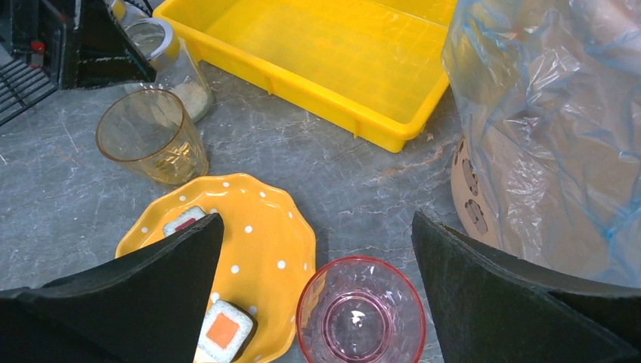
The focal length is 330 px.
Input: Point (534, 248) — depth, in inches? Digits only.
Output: 5.1
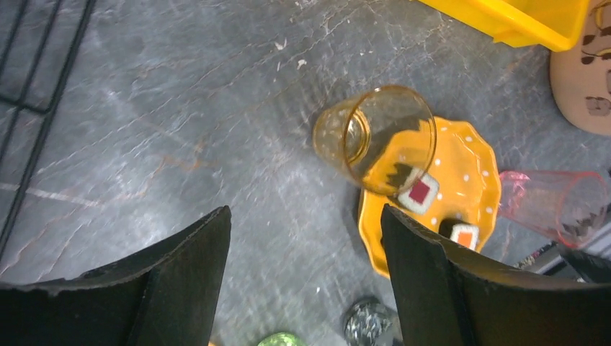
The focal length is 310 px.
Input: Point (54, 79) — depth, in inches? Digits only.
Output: 8.9
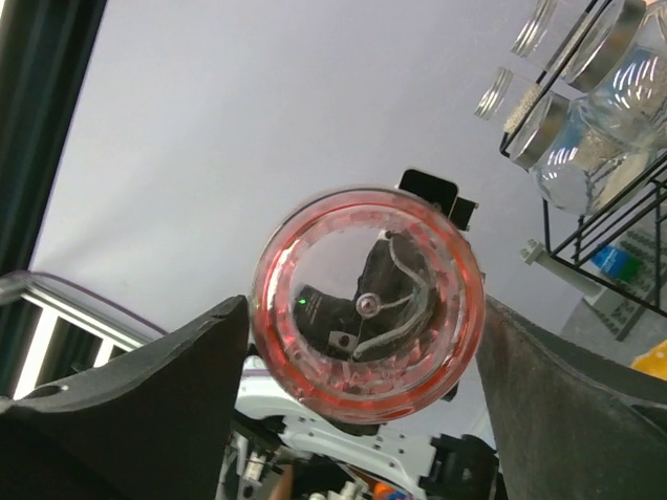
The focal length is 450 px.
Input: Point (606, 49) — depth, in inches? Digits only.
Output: 11.9
